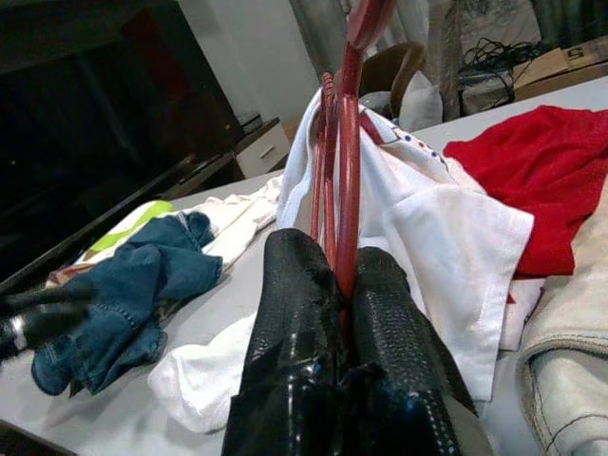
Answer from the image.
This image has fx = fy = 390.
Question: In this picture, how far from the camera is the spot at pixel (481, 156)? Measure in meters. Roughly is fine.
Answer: ~0.53 m

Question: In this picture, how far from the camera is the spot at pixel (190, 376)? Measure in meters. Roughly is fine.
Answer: ~0.35 m

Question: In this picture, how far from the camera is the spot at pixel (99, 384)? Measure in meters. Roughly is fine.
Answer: ~0.44 m

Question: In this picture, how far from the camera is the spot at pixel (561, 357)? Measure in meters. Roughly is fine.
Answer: ~0.20 m

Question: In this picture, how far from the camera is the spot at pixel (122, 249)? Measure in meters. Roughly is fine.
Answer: ~0.60 m

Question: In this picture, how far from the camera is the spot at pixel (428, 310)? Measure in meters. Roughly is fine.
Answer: ~0.26 m

